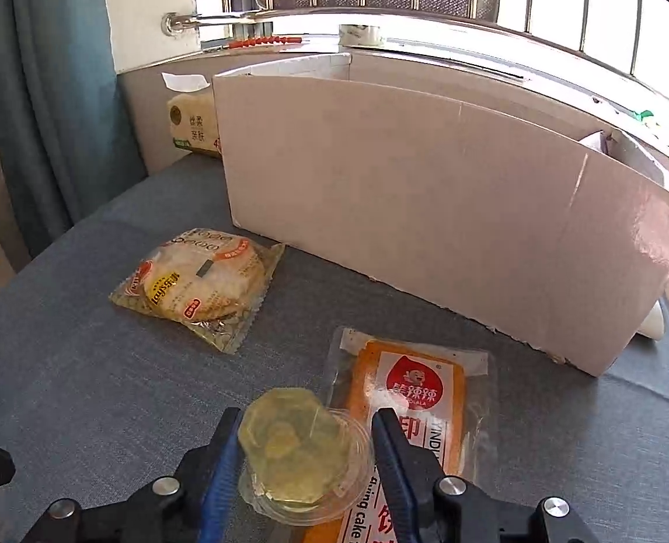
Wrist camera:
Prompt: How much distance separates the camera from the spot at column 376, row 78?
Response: Somewhere near 0.344 metres.

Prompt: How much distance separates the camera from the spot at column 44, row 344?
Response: Somewhere near 0.173 metres.

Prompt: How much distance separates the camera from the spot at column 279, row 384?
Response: Somewhere near 0.165 metres.

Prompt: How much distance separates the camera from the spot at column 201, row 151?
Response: Somewhere near 0.404 metres.

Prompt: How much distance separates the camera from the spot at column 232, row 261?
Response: Somewhere near 0.208 metres.

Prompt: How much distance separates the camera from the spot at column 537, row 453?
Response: Somewhere near 0.137 metres.

